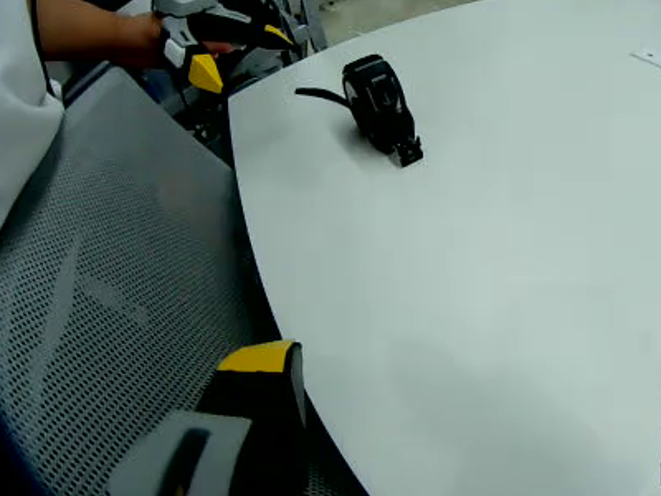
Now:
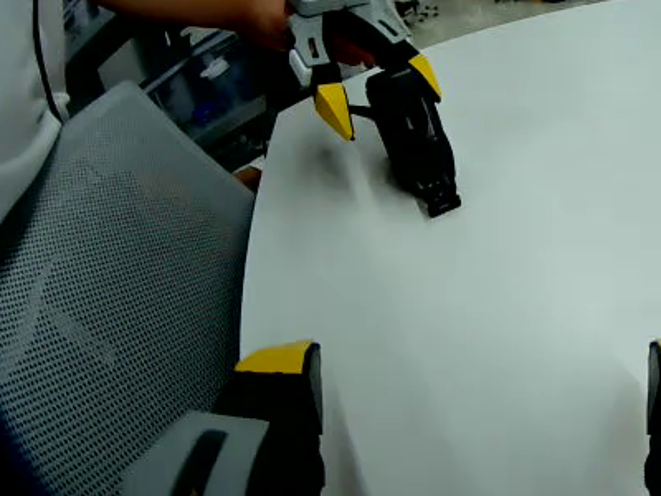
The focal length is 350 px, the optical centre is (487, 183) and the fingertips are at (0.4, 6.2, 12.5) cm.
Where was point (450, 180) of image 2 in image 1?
[415, 141]
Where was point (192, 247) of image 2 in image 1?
[198, 217]
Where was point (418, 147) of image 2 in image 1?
[385, 119]
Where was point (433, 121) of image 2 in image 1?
[400, 98]
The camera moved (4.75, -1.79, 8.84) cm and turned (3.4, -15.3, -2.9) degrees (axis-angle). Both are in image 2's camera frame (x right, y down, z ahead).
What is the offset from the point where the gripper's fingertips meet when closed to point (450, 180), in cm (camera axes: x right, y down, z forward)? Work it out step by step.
In image 1: (415, 141)
Lens distortion: small
Without the rotation = (415, 141) rotated by (-3.4, 15.3, 2.9) degrees = (511, 161)
Disparity in x = 511 - 450 = 61 px
Pixels from centre = 511 - 487 = 24 px
Depth = (focal length * move right - pixels from centre * move ahead) / disparity = (350 * 4.75 - 24 * 8.84) / 61 = (1662.5 - 212.16) / 61 = 1450.34 / 61 = 23.8 cm
Right of the camera = (x - centre x) * depth / focal length = (450 - 487) * 23.8 / 350 = -2.5 cm
Down from the camera = (y - centre y) * depth / focal length = (180 - 183) * 23.8 / 350 = -0.2 cm
Offset = (right, down, depth) - fingertips = (-2.5, -0.2, 23.8) - (0.4, 6.2, 12.5) = (-2.9, -6.4, 11.3) cm
Between the fingers? no
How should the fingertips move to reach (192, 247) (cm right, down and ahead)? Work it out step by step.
In image 1: (198, 217)
Lens distortion: too large to triangulate
Depth ≈ 20.5 cm
Right of the camera ≈ -23.9 cm
Down from the camera ≈ 5.1 cm
Offset = (right, down, depth) - fingertips = (-23.9, 5.1, 20.5) - (0.4, 6.2, 12.5) = (-24.3, -1.1, 8.0) cm
Between the fingers? no
